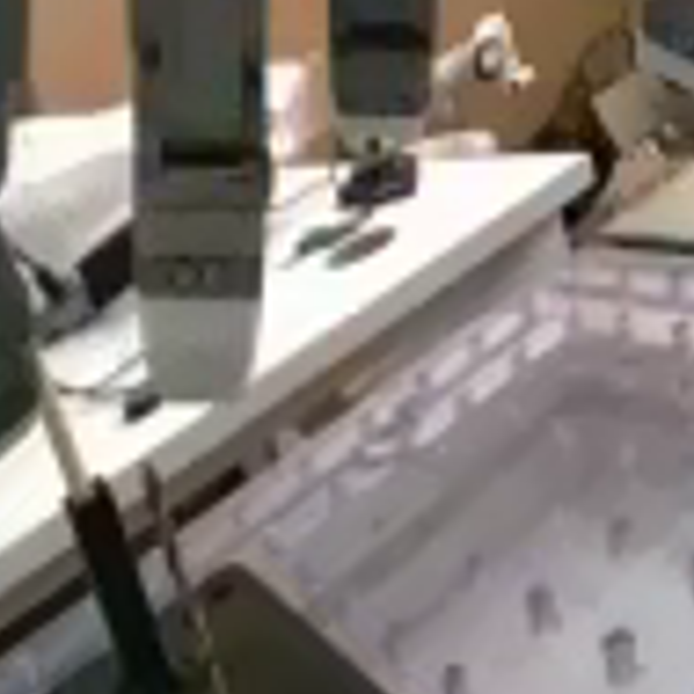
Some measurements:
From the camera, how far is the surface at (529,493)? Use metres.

Approximately 0.263 metres.

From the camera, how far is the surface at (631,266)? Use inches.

Approximately 14.1 inches.

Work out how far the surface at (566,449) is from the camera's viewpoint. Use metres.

Approximately 0.274 metres.

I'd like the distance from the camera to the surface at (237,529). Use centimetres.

Approximately 31.2 centimetres.

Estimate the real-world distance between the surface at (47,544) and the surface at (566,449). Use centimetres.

Approximately 38.9 centimetres.

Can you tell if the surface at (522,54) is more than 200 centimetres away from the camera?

Yep.

